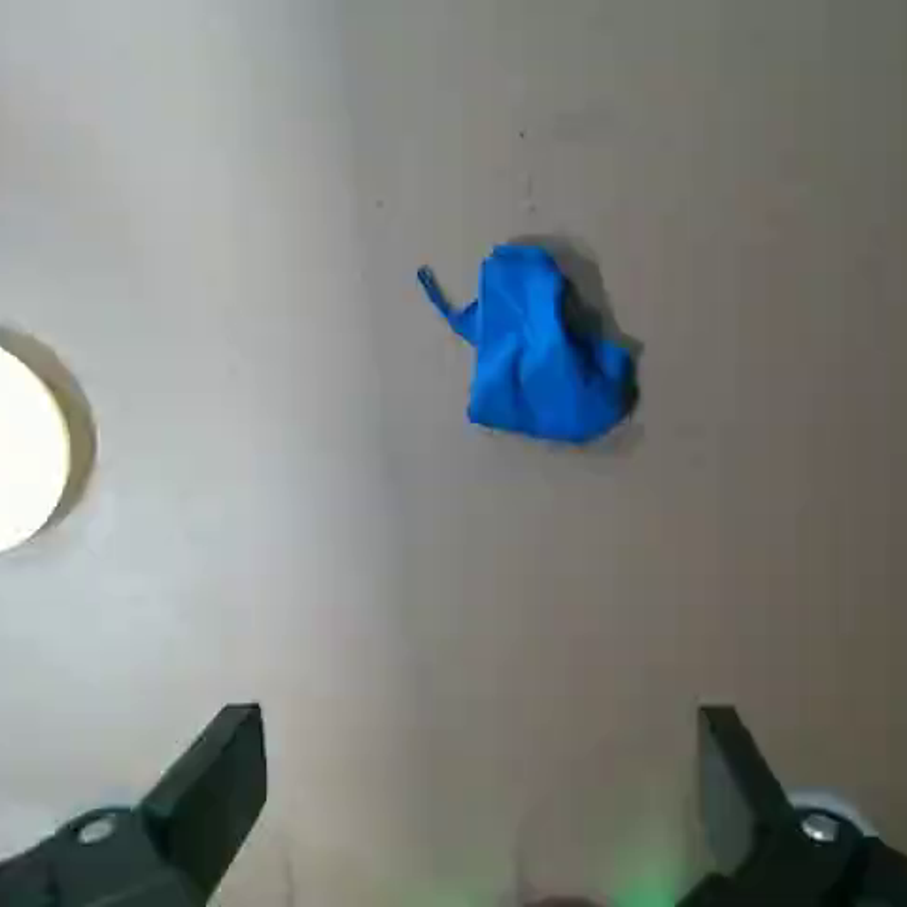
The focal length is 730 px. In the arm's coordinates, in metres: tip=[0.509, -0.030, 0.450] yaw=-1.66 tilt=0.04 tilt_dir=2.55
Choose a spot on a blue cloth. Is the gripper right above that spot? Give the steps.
Blue cloth: pixel (550, 382)
Spot straight below the gripper: (527, 442)
Offset right in the picture ≈ 0.019 m
Offset up in the picture ≈ 0.050 m
Picture right, in the arm's axes = (cos(yaw), sin(yaw)) = (cos(-1.66), sin(-1.66)) = (-0.089, -0.996)
Picture up, in the arm's axes = (-sin(yaw), cos(yaw)) = (0.996, -0.089)
Move = offset right · picture right + offset up · picture up = 0.019 · (-0.089, -0.996) + 0.050 · (0.996, -0.089) = (0.048, -0.023) m
Target = tip + move = (0.509, -0.030) + (0.048, -0.023) = (0.557, -0.053) m
Length of the move = √(0.048² + (-0.023)²) = 0.053 m
Lined up (within 0.02 m)? 0.053 ≥ 0.02, so no
